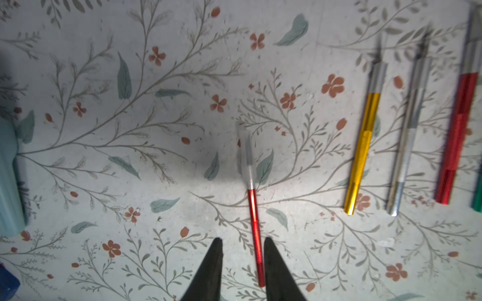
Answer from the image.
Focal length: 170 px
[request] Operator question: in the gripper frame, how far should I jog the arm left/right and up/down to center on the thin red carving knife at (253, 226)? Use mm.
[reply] You'd move 12 millimeters to the right and 37 millimeters down.
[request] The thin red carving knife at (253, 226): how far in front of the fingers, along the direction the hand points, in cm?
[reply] I'd say 4.4 centimeters.
